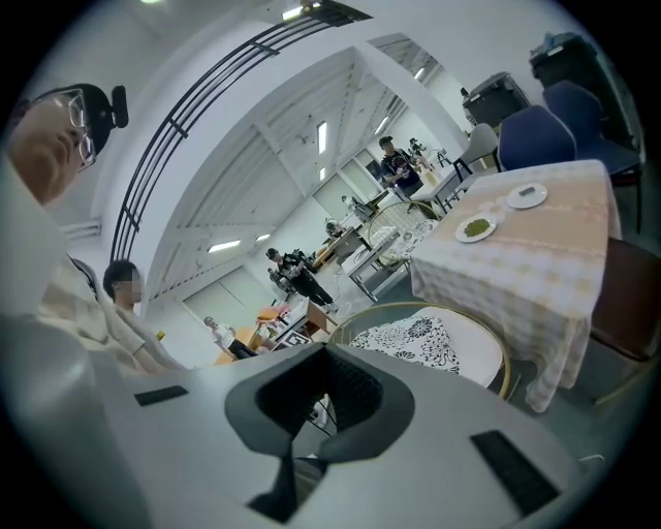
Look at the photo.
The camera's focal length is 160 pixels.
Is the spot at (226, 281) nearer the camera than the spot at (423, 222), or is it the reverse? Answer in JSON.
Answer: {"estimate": "spot at (423, 222)"}
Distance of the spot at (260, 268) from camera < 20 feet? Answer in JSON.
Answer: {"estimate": true}
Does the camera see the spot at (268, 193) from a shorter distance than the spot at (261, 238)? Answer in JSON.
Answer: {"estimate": true}
